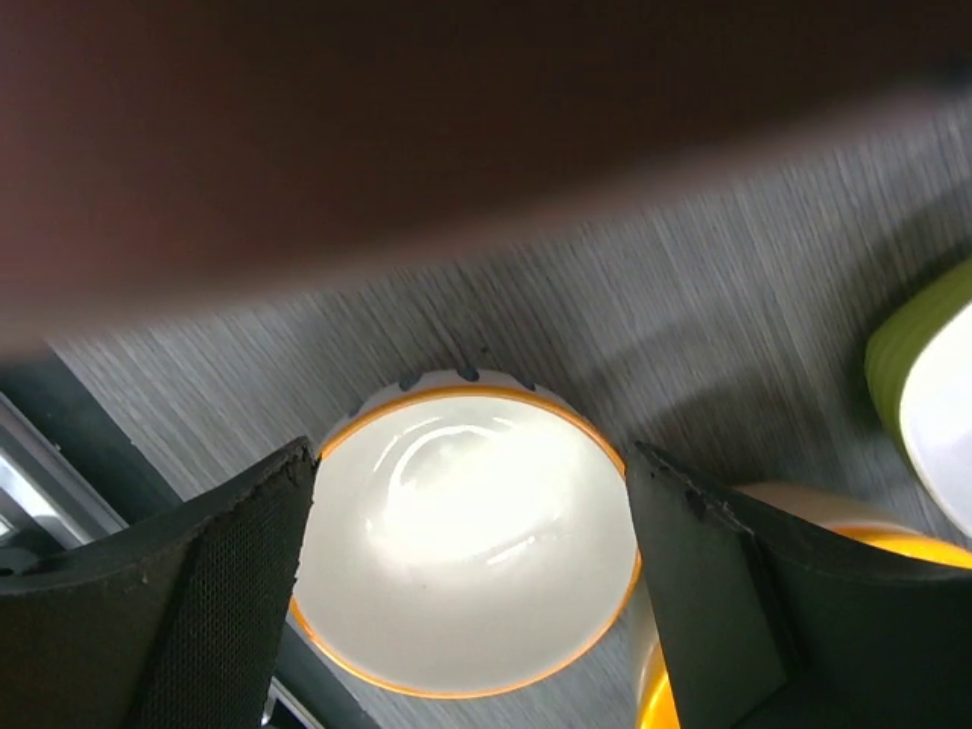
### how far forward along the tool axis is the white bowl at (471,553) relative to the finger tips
Around 0.8 cm to go.

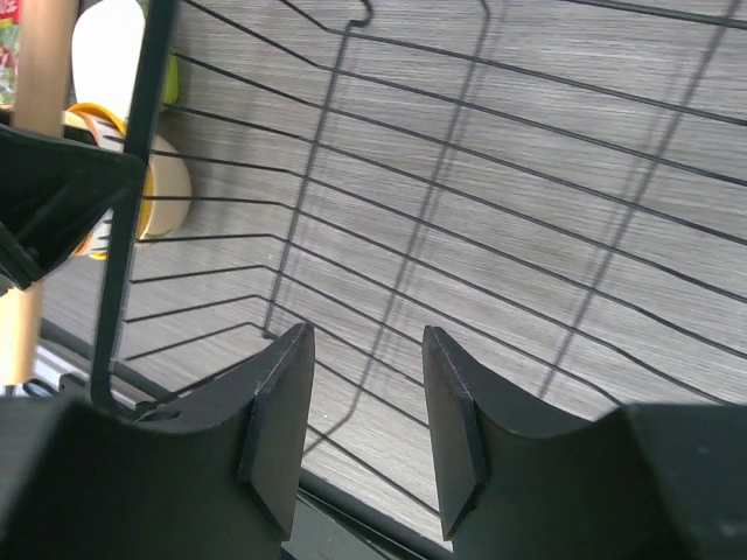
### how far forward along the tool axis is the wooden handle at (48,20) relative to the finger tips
Around 12.2 cm to go.

